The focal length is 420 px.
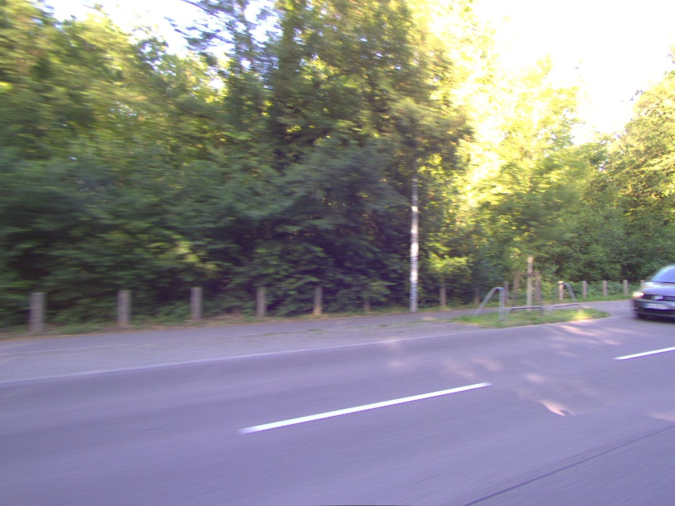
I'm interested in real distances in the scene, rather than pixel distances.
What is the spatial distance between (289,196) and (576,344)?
692 cm

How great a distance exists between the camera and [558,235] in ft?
38.7

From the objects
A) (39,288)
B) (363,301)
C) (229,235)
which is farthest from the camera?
(363,301)

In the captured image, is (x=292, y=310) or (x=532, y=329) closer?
(x=532, y=329)

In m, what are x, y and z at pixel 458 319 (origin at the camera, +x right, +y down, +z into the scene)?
(3.07, 1.62, 10.34)

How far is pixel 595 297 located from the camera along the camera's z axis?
1732cm

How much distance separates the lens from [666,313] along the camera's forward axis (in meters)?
11.3

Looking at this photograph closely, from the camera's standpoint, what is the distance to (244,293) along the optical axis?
1198 cm

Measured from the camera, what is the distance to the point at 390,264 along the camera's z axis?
42.1 ft

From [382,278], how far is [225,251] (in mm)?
4691

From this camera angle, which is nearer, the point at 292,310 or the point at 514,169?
the point at 514,169

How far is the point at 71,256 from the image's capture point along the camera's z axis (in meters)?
9.35

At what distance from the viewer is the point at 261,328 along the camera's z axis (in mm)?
9130

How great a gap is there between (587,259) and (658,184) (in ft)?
32.1

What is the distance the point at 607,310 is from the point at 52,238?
15.0 m

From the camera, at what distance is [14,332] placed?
353 inches

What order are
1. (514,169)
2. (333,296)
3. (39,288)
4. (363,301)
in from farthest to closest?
(333,296) > (363,301) > (514,169) > (39,288)

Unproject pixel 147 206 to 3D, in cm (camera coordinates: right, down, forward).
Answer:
(-492, -116, 1123)

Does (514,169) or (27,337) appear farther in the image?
(514,169)

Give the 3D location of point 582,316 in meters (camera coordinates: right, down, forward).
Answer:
(6.76, 1.67, 11.00)

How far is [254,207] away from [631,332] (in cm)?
879

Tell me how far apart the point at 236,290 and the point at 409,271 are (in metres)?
5.28

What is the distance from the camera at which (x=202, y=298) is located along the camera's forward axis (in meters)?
11.6
